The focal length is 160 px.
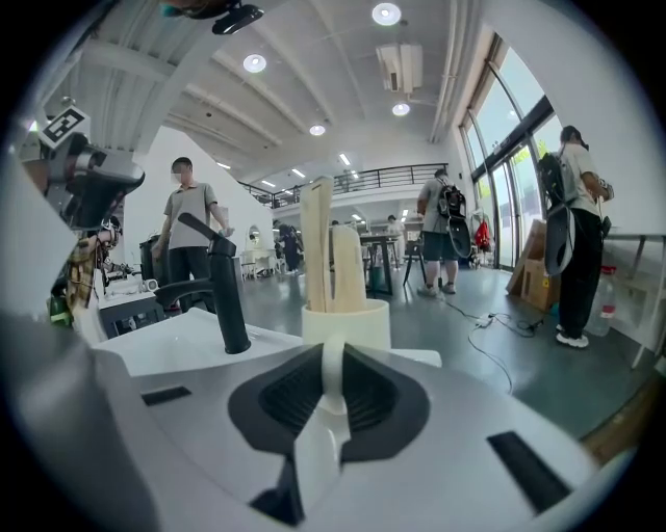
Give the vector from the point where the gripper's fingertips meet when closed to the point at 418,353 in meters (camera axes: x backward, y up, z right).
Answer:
(-0.086, -0.072, 0.127)

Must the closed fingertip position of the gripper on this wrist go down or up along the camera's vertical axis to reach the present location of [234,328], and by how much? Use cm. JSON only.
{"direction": "down", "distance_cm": 4.6}

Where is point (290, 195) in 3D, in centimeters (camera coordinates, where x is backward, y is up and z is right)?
(-723.1, 354.6, -221.5)

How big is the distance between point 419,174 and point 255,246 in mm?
6430

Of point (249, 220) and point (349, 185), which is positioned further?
point (349, 185)

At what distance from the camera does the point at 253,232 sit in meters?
4.423

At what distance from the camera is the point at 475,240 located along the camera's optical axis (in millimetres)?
3186

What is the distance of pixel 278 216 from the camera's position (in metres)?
7.026

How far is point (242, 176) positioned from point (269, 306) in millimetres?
8621

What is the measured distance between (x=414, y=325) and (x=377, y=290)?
945 mm

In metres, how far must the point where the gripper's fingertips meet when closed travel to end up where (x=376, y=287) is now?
2.200

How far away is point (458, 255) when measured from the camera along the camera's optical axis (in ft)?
4.715

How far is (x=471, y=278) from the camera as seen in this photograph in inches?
93.78

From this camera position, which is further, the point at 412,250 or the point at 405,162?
the point at 405,162

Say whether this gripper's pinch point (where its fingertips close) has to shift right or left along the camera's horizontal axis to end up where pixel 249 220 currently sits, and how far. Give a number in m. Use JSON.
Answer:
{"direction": "left", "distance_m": 2.437}

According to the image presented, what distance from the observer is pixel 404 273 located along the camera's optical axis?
3.372 meters

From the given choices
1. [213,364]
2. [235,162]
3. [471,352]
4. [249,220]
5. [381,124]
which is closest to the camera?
[213,364]

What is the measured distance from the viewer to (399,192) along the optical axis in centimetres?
540.2

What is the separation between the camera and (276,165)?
6.596m

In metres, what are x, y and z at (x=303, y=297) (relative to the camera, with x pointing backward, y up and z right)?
(-2.256, -0.452, -0.473)

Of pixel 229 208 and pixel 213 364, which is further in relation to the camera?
pixel 229 208

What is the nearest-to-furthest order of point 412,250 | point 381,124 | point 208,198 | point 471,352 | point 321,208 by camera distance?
point 321,208 → point 471,352 → point 208,198 → point 412,250 → point 381,124

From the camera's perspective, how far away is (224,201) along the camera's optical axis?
125.29 inches

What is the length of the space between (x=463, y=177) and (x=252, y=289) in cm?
658.5

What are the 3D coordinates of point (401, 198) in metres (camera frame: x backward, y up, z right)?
(-5.468, 2.614, 2.511)

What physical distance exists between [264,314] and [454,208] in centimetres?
252.1

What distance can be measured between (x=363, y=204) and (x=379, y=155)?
2147 millimetres
